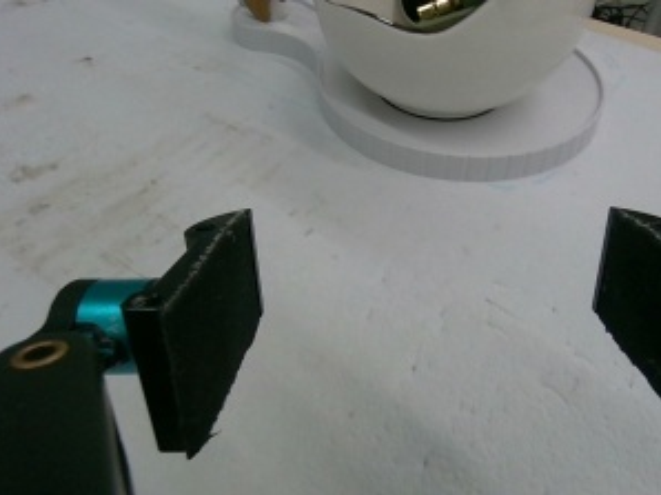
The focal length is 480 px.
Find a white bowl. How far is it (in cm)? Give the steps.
Location: (453, 72)
Edges: (338, 58), (564, 58)
Apparent size = 564 − 338 = 226 px
Actual size ≈ 10.5 cm
Depth = focal length × actual size / apparent size = 480 × 10.5 / 226 = 22.3 cm
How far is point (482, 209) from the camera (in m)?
0.23
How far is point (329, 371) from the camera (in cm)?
16.9
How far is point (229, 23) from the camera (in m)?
0.35
